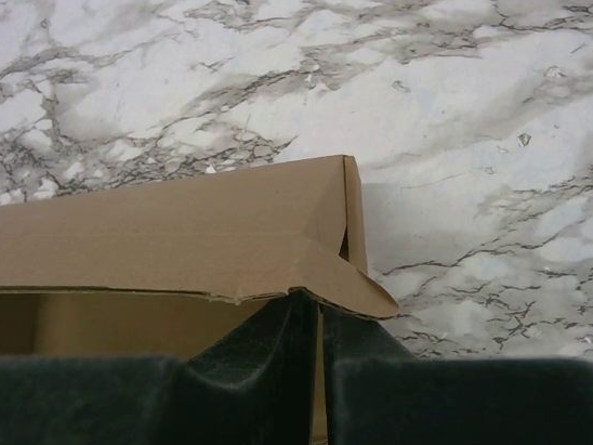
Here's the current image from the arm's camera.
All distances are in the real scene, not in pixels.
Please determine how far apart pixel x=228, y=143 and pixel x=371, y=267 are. Somewhere around 128 mm.
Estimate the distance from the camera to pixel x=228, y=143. It's 305 mm away.
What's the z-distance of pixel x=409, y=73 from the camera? 279 mm, roughly.
